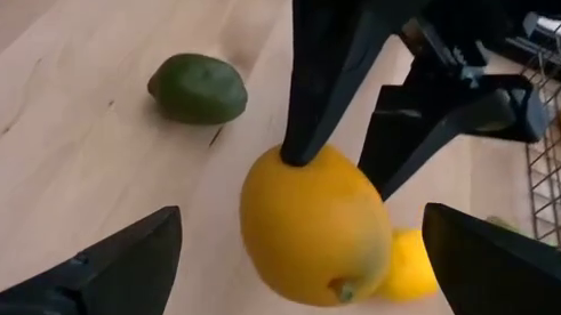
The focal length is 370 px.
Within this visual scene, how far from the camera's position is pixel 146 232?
0.09m

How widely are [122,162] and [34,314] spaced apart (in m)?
0.24

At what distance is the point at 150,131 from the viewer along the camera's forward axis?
296mm

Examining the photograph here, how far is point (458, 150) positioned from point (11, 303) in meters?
0.41

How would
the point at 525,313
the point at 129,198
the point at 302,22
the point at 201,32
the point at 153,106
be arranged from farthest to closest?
the point at 201,32 → the point at 153,106 → the point at 129,198 → the point at 302,22 → the point at 525,313

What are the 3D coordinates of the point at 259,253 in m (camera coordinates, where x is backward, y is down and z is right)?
(-0.139, 0.036, -0.008)

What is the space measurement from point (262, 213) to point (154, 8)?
0.30 m

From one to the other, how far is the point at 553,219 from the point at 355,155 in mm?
215

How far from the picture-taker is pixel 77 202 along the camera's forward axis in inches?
9.93

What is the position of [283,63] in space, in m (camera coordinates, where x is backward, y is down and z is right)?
(-0.377, -0.095, 0.003)

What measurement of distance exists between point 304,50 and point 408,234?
0.18 meters

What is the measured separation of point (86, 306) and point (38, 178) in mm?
235

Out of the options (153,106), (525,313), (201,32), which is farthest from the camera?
(201,32)

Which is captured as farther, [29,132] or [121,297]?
[29,132]

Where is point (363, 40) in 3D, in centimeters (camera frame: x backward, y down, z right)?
(-13.6, -4.2, 3.0)

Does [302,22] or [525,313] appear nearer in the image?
[525,313]

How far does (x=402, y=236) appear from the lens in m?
0.27

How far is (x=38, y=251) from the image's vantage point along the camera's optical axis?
23.0 centimetres

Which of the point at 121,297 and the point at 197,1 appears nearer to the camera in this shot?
the point at 121,297

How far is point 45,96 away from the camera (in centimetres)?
28.3

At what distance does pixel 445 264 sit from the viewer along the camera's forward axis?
0.10 meters

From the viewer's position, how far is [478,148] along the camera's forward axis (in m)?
0.40

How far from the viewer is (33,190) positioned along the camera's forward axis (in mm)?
247
